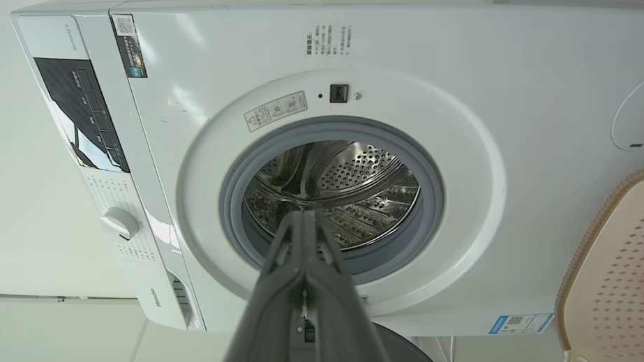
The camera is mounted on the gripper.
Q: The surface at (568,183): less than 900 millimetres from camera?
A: Yep
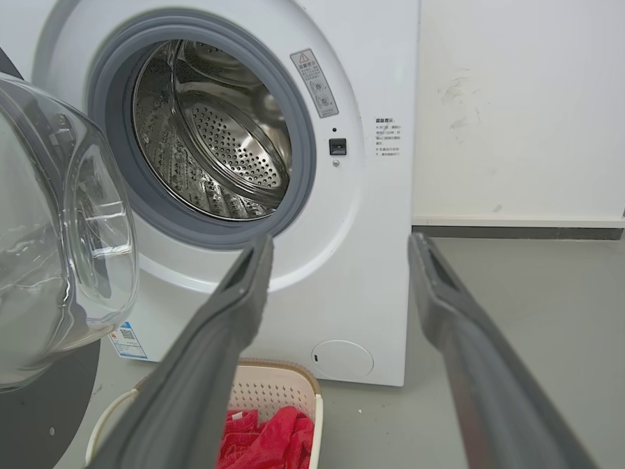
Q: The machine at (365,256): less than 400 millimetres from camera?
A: Nope
